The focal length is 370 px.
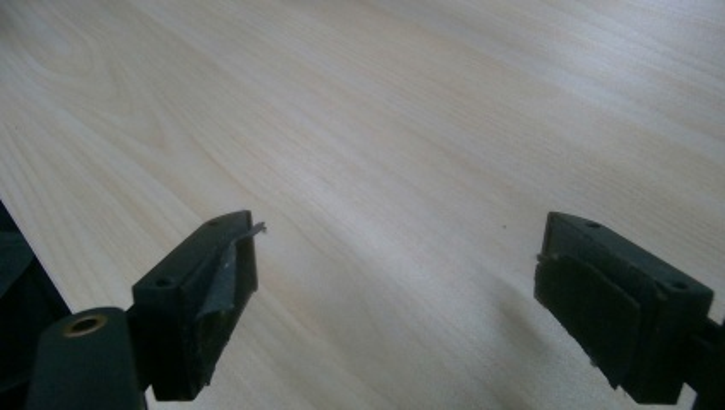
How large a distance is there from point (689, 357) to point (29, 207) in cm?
21.7

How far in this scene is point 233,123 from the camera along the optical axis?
0.168 metres

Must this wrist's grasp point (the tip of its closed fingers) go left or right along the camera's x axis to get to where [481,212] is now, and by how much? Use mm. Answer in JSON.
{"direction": "right", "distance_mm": 35}

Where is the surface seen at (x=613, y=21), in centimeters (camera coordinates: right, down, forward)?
(12.0, -8.8, 17.7)

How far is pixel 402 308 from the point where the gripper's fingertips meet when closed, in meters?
0.030

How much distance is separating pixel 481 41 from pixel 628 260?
14.2 centimetres

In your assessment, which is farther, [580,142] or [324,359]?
[580,142]

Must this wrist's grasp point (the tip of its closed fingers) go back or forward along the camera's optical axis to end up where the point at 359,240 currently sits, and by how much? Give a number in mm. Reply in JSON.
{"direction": "forward", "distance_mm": 23}

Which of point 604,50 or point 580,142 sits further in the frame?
point 604,50

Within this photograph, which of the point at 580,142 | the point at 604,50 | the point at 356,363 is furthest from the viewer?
the point at 604,50

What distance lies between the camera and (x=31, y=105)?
0.612 feet

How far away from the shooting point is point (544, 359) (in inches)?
4.38

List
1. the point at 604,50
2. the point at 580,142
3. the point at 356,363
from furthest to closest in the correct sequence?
the point at 604,50, the point at 580,142, the point at 356,363

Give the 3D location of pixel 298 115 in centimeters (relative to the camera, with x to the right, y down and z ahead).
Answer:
(-2.8, -4.0, 16.6)

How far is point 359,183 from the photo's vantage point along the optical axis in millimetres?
147

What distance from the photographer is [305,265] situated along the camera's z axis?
13.3cm

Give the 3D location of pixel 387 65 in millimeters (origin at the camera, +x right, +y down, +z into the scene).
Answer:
(12, -66, 176)

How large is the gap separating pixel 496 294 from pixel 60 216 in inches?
6.82

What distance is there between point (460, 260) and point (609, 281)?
6.0 cm

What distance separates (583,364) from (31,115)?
0.258m

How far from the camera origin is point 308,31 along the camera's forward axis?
0.635 ft

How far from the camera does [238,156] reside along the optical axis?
15.8cm

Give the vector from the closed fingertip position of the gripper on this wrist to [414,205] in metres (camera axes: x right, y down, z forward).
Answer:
(0.011, -0.006, 0.028)

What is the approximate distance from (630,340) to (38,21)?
31.7 cm

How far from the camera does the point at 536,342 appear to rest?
114 millimetres

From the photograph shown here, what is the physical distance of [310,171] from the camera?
5.96 inches
